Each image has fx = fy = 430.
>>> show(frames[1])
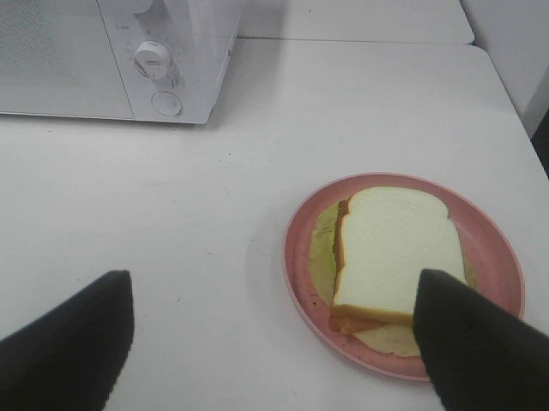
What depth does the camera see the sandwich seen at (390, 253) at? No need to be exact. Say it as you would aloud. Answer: thirty-seven centimetres
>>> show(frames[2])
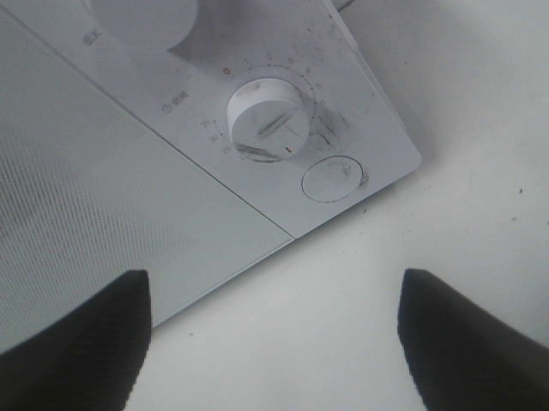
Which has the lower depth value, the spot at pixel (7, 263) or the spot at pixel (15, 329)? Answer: the spot at pixel (7, 263)
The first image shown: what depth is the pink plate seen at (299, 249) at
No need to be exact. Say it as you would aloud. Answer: forty-one centimetres
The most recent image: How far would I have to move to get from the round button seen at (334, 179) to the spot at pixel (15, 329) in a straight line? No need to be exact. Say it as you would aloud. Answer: twenty-four centimetres
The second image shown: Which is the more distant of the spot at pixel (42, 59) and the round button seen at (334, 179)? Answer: the round button seen at (334, 179)
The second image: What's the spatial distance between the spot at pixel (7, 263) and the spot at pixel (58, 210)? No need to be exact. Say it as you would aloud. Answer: five centimetres
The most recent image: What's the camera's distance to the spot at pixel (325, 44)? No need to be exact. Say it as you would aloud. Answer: eighteen centimetres
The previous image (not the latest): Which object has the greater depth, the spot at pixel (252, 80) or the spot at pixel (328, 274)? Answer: the spot at pixel (252, 80)
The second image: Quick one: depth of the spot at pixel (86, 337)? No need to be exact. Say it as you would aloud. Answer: eight centimetres
